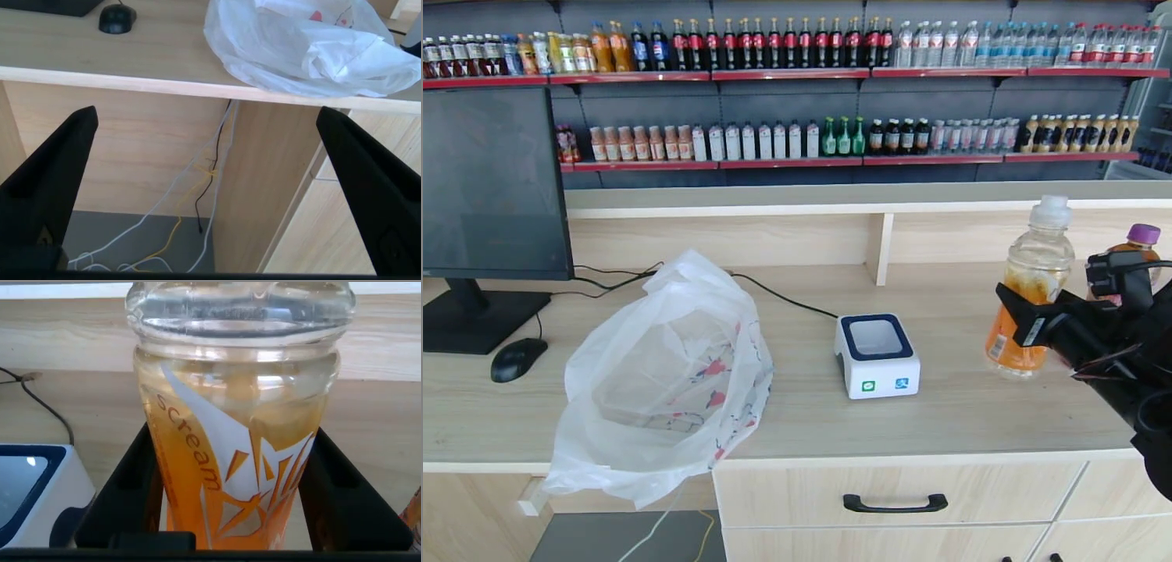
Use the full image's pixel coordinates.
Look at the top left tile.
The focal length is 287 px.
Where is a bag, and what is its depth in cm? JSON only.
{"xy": [312, 34], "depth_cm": 23.5}
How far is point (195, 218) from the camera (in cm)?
118.3
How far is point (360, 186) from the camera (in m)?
0.098
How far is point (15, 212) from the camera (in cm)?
7.2
